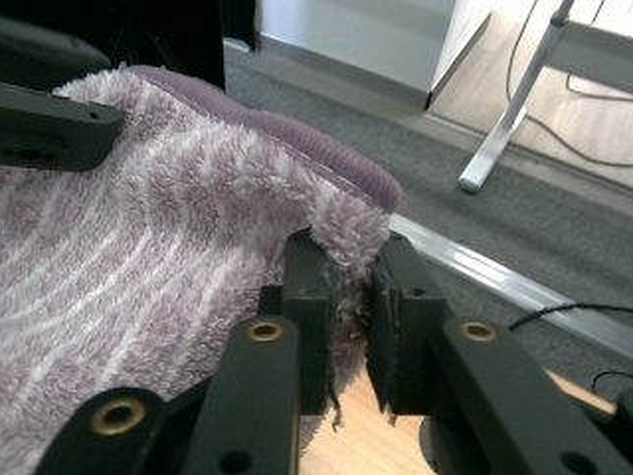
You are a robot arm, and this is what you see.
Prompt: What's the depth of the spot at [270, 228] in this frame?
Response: About 118 mm.

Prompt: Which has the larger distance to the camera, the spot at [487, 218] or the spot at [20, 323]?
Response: the spot at [487, 218]

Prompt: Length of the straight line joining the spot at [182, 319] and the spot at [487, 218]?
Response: The distance is about 1261 mm.

